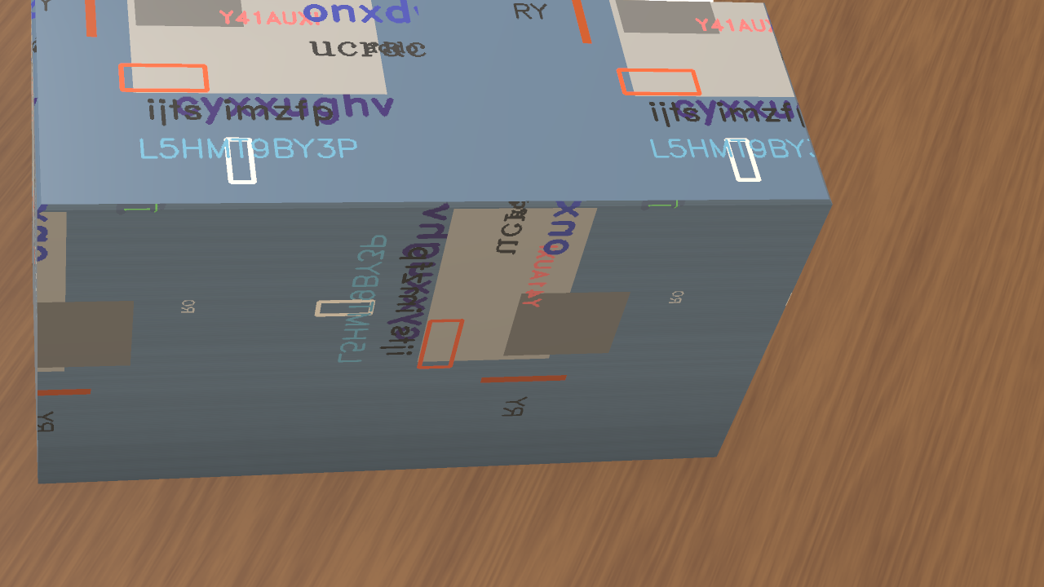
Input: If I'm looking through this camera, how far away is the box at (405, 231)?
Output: 40.5 cm.
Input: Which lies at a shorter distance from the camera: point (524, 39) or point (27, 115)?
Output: Point (524, 39).
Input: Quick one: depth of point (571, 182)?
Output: 41.0 cm.
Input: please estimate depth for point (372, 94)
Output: 41.5 cm.
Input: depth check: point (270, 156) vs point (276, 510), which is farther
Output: Point (276, 510).
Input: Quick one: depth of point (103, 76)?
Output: 40.5 cm.
